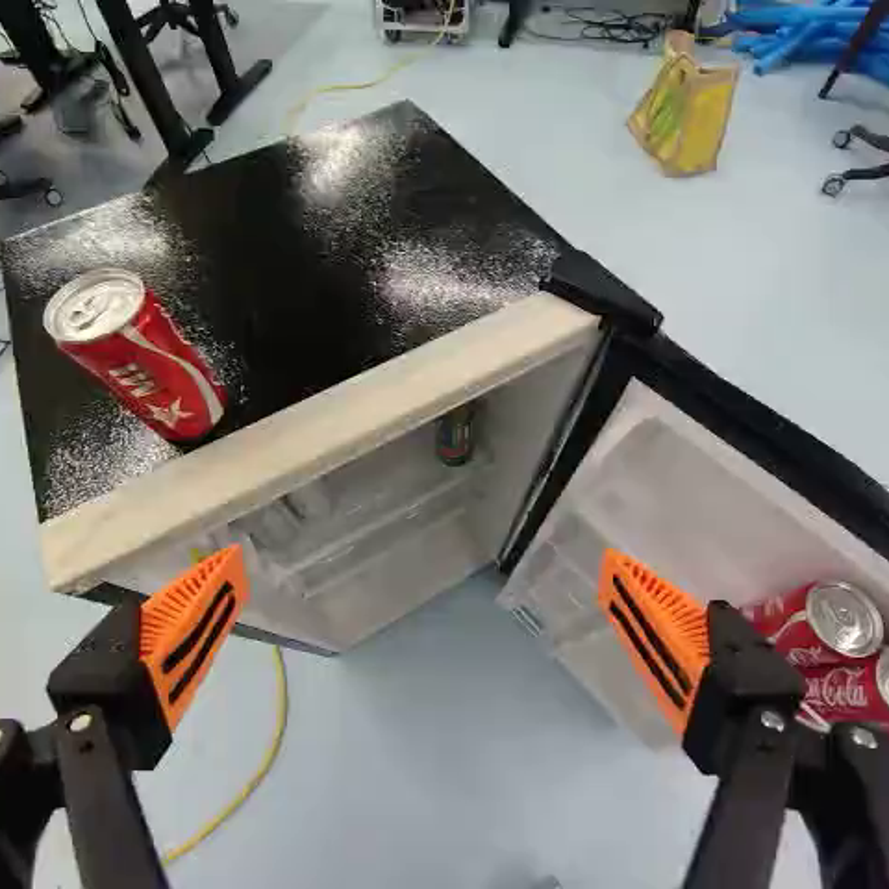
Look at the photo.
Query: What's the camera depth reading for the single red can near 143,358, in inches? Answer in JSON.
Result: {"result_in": 10.6}
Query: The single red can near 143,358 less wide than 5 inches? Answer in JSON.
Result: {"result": true}
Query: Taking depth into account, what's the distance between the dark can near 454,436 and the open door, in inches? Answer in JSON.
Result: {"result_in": 13.5}
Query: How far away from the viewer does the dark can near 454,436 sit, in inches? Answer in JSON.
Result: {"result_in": 25.8}
